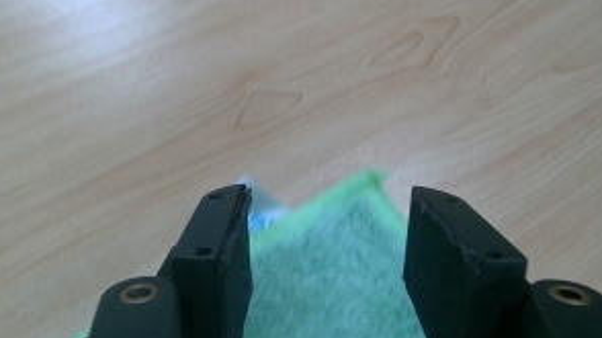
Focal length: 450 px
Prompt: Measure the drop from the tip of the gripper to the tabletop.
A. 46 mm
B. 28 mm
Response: A

